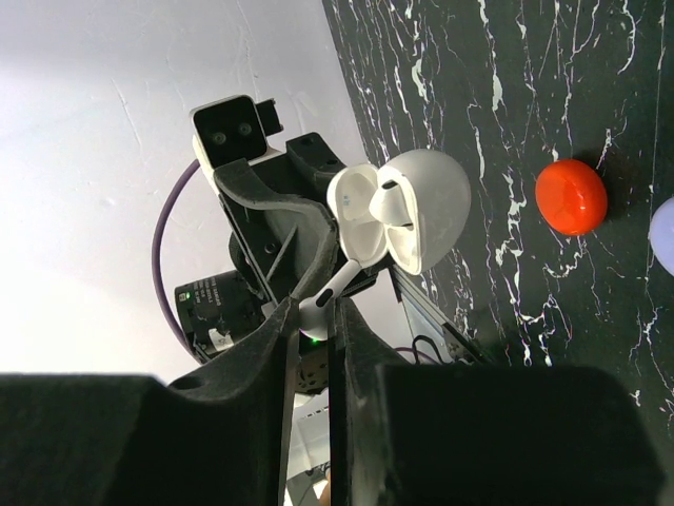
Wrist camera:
**Along the optical axis, what's the offset from the spot at column 331, row 209 to the spot at column 614, row 129, in centimeters? Reply in plain English.**
Around 6.5 centimeters deeper.

**Straight-line distance, the spot at column 441, row 157 to the spot at column 331, row 209, in centimeters? Reply in plain English.**
About 4.5 centimeters, straight-line.

**Is the spot at column 602, row 316 nearer the camera than the spot at column 441, row 157, or is it the reverse? Reply in plain English.**
That would be the spot at column 441, row 157.

**Please estimate how far the spot at column 614, row 129 lies from the spot at column 387, row 397. (in centimeters) Reply in plain English.**
~25.8 centimeters

**From the spot at column 602, row 316, how far is the spot at column 23, row 235, in centimeters? Reply in plain English.**
Looks like 76.4 centimeters.

**What's the depth to the spot at column 83, row 151, in centimeters? Reply in plain English.**
61.3 centimeters or so.

